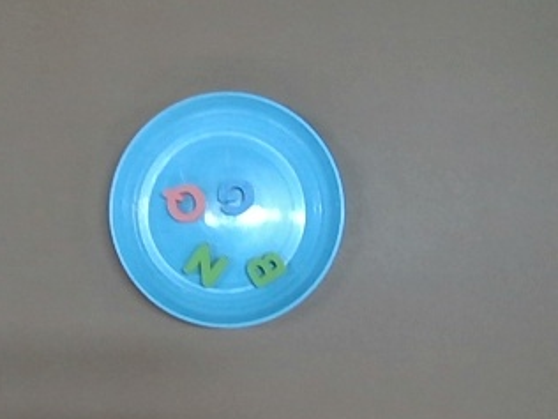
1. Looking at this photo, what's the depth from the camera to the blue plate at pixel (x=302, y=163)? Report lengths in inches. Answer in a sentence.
Its depth is about 23.6in.
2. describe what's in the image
A round blue plate holding four colourful letter pieces sits on a plain grey-brown surface.
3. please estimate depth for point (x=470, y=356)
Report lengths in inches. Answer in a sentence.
It's about 24.0in away.
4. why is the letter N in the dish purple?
The N isn't purple, it's green.
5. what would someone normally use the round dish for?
Serving or holding food
